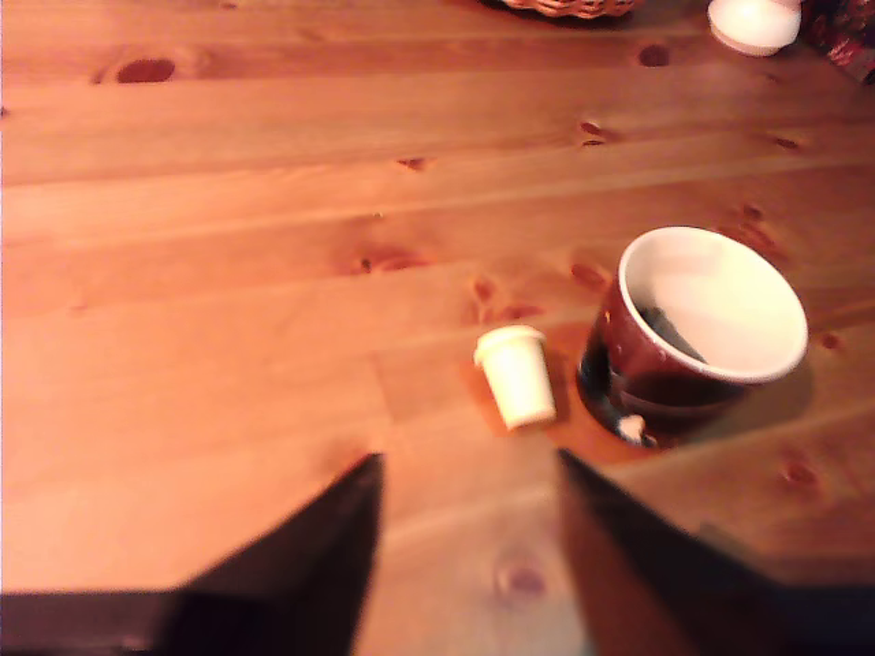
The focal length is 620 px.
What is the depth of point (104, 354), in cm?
29.3
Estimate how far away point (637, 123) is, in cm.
47.2
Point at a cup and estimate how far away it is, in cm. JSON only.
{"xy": [700, 324], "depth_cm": 31.5}
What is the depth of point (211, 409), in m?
0.286
